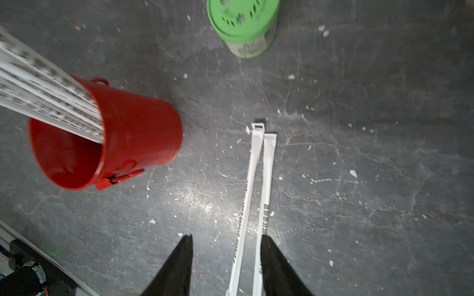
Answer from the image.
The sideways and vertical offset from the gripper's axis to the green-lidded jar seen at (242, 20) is 1.2 cm to the right and 11.8 cm up.
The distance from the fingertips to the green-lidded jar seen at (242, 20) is 17.1 cm.
